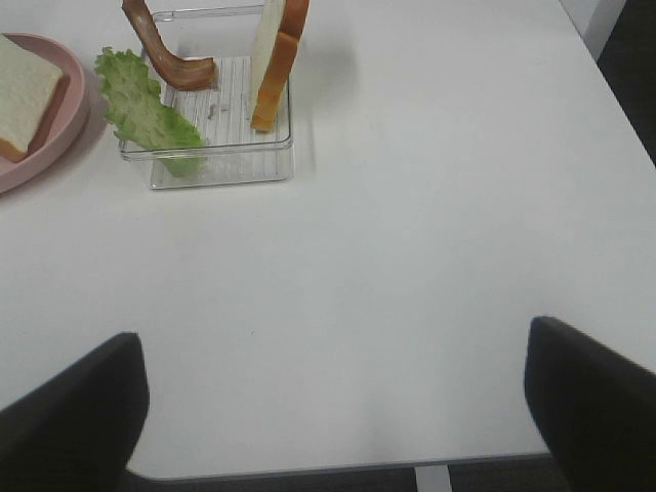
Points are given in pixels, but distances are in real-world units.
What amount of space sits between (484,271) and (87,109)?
369mm

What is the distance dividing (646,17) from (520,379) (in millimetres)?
1641

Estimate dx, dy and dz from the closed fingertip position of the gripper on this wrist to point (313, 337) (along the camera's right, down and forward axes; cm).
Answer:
(-1.0, 4.3, 22.2)

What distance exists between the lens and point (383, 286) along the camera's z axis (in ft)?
1.19

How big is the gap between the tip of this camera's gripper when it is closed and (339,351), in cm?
22.2

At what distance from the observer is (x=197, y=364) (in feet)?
1.10

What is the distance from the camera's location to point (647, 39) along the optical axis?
1500 millimetres

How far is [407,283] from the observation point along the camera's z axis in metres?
0.36

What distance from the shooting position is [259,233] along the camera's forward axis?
0.39 meters

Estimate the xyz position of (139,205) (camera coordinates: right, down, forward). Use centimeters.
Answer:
(-15.1, -1.8, 41.3)

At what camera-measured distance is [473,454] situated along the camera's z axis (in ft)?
0.98

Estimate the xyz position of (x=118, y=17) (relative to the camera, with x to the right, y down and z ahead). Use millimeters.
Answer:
(-229, -229, 565)

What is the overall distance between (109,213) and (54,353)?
11.6cm

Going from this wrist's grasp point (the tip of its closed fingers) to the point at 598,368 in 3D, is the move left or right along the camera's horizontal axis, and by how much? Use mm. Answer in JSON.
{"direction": "right", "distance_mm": 48}

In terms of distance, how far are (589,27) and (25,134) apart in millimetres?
538

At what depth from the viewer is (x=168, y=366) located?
1.099 ft

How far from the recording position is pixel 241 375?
330 mm

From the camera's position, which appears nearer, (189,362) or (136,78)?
(189,362)

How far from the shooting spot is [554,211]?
1.301 feet

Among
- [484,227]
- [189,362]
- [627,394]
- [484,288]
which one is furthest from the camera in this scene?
[484,227]

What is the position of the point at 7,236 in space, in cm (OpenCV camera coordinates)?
(-24.8, 0.7, 40.0)

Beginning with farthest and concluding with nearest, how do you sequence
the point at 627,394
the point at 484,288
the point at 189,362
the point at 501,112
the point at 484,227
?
the point at 501,112 → the point at 484,227 → the point at 484,288 → the point at 189,362 → the point at 627,394

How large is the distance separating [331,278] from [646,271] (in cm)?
22.2

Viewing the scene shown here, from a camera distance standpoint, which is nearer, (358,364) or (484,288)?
(358,364)

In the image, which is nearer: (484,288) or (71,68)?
(484,288)

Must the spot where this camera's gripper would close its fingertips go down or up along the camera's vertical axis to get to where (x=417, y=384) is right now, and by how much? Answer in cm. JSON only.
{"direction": "down", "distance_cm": 6.8}

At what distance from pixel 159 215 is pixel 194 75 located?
160 mm
